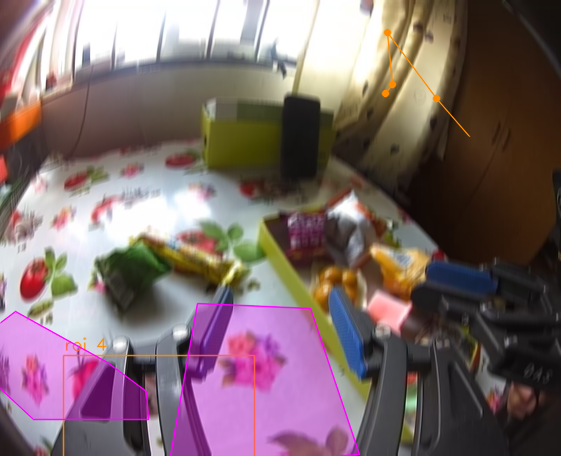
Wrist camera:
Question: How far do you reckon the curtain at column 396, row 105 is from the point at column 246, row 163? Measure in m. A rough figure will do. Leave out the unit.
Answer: 0.67

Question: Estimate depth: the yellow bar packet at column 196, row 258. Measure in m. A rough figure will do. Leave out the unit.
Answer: 0.20

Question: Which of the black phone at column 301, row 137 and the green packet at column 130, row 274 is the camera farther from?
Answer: black phone

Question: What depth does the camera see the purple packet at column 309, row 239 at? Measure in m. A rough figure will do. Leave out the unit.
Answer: 0.23

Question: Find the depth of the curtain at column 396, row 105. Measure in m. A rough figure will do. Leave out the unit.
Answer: 0.63

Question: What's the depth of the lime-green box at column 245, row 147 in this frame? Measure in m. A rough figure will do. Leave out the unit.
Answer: 0.37

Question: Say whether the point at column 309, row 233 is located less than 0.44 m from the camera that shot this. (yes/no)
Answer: yes

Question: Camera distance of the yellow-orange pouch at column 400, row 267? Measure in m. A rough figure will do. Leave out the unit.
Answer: 0.19

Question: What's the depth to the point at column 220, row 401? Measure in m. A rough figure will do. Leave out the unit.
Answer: 0.13

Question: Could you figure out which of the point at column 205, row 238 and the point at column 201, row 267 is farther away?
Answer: point at column 205, row 238

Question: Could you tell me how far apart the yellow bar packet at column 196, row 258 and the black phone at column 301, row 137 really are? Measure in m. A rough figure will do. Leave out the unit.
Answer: 0.29

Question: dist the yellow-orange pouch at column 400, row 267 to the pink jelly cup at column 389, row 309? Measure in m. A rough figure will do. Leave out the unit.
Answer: 0.04

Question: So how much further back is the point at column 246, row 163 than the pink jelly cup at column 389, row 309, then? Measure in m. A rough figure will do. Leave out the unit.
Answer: 0.22

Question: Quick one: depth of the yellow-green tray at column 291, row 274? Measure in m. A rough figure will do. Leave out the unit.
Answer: 0.20

